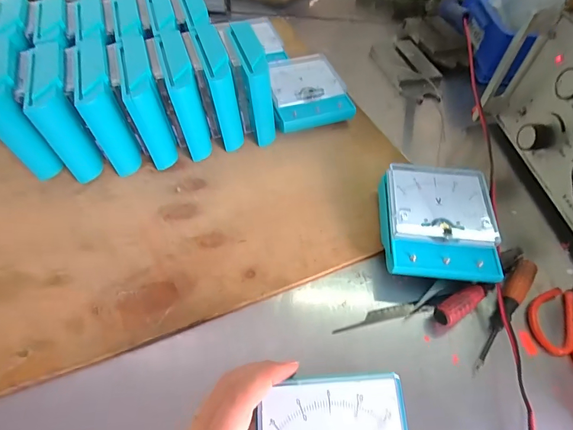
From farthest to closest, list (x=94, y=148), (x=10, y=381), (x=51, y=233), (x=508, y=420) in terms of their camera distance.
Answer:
1. (x=94, y=148)
2. (x=51, y=233)
3. (x=508, y=420)
4. (x=10, y=381)

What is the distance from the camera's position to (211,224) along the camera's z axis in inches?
14.53

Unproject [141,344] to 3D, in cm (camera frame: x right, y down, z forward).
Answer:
(-12.0, 10.7, 29.4)

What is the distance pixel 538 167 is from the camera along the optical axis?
1.414ft

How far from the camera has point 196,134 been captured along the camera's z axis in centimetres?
40.2

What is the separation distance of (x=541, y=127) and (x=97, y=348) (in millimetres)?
525

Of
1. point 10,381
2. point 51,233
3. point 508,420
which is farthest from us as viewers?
point 51,233

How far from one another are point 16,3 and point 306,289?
1.592ft

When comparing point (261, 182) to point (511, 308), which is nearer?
point (511, 308)

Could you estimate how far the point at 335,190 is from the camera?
0.395m

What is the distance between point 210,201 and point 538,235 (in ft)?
1.286

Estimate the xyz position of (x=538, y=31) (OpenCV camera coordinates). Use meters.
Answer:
(0.299, -0.218, 0.420)

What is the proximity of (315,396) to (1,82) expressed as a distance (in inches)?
15.46

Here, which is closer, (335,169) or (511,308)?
(511,308)

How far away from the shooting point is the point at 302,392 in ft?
0.781

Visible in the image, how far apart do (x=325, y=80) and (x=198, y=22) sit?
17.3 centimetres

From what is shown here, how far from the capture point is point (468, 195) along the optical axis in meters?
0.352

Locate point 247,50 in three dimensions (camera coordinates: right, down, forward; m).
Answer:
(-0.044, -0.182, 0.392)

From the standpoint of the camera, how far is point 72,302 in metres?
0.307

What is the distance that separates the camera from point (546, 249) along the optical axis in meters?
0.416

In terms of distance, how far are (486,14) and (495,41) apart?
55mm

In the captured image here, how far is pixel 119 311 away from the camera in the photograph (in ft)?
1.005
